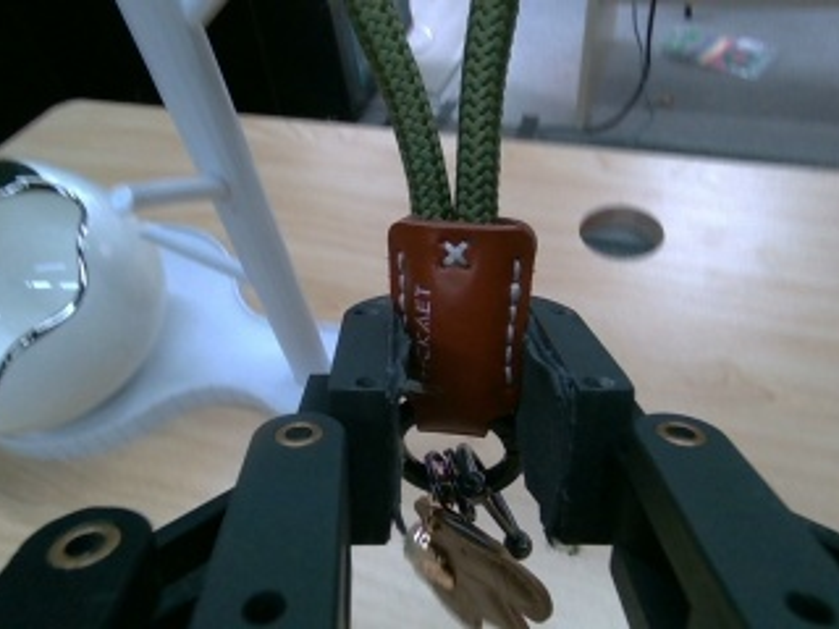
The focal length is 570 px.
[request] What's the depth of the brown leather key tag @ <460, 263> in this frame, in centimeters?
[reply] 8.5 cm
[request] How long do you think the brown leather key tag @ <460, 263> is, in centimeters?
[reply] 3.4 cm
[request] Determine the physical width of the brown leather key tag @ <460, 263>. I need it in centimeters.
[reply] 1.9 cm
